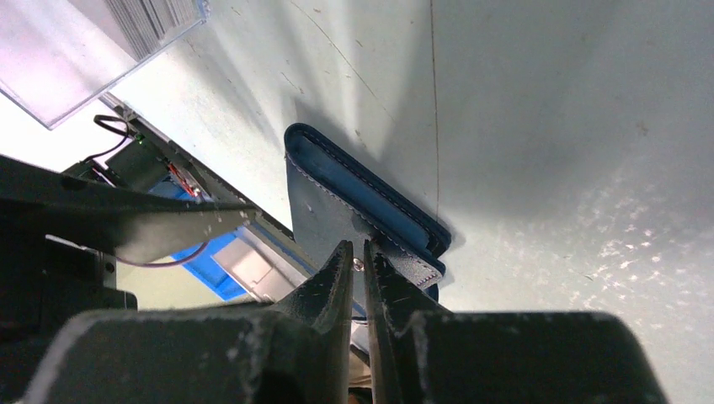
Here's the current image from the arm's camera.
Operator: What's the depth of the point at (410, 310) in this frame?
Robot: 7.8 cm
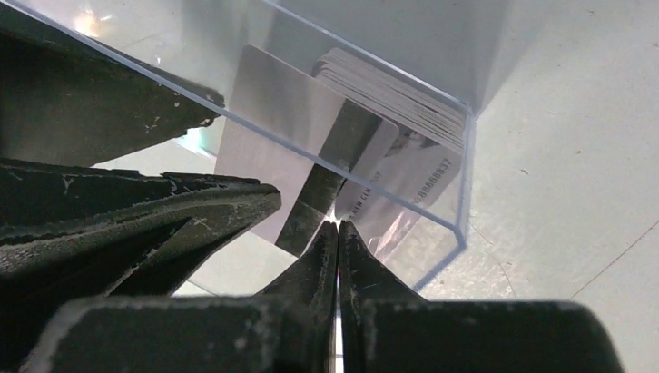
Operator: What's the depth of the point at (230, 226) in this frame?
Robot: 12.3 cm
